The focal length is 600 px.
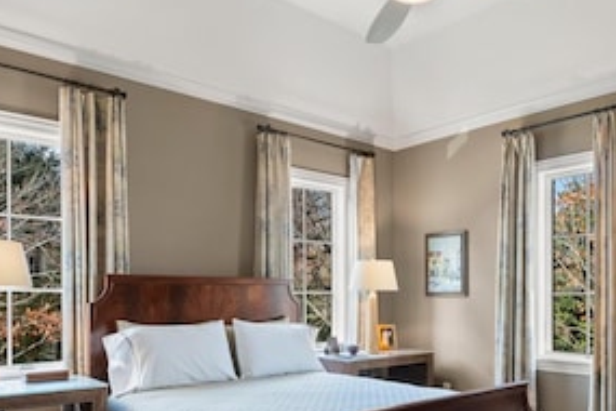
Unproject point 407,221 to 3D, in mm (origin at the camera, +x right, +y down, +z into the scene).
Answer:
(1020, 176, 5915)

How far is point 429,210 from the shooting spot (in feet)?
18.7

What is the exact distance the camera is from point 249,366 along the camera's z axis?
4.23 meters

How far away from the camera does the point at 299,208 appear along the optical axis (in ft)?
18.3

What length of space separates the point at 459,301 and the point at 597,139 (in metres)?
1.89

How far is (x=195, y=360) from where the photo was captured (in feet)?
13.2

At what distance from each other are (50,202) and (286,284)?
1783 mm

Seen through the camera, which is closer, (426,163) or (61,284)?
(61,284)

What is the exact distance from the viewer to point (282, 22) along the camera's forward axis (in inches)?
207

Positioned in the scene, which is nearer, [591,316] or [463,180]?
[591,316]

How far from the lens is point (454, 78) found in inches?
211

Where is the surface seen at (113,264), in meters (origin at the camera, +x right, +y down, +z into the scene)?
(-1.28, 0.44, 4.31)

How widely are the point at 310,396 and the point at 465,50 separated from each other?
10.9 feet

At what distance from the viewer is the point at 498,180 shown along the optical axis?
16.6ft

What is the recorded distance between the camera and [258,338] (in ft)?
14.3

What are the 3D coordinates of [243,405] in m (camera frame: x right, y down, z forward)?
(-0.33, 1.06, 3.10)

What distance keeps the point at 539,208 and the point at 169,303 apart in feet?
9.88

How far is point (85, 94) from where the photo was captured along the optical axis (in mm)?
4392

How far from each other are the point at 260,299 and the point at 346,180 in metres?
1.55

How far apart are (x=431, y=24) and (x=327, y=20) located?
0.90 m
